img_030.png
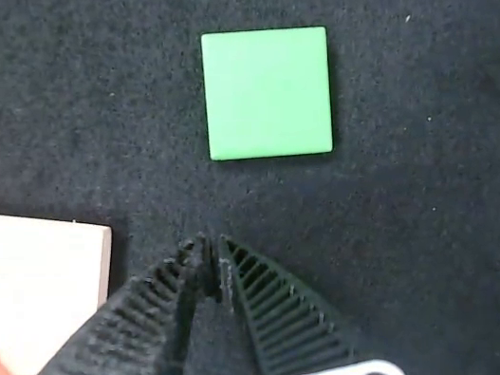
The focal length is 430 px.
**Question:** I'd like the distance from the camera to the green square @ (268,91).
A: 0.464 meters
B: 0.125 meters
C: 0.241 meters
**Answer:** B

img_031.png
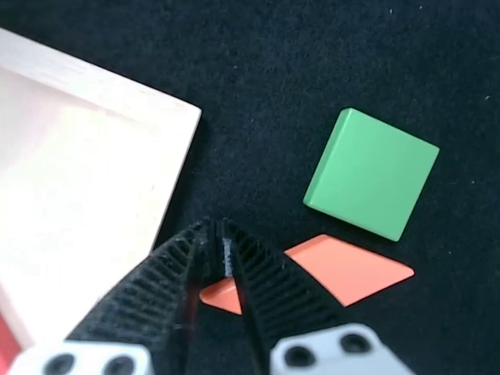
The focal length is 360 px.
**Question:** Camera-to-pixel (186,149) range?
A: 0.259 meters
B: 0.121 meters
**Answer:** B

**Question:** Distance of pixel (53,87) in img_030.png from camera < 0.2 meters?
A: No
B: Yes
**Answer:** B

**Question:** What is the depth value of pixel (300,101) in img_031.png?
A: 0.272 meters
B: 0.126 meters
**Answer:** B

